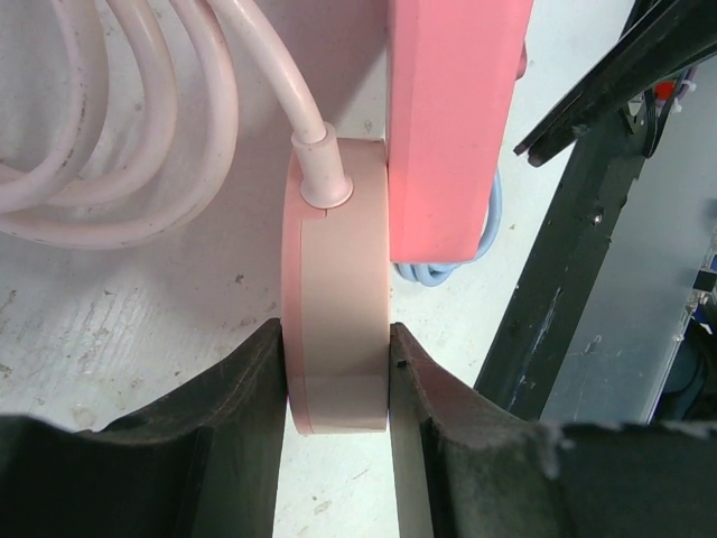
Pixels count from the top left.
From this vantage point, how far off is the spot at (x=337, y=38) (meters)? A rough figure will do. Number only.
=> 0.21
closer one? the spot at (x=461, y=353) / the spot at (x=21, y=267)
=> spot at (x=21, y=267)
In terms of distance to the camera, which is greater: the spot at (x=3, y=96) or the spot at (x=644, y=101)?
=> spot at (x=644, y=101)
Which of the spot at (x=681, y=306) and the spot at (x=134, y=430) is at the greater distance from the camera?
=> spot at (x=681, y=306)
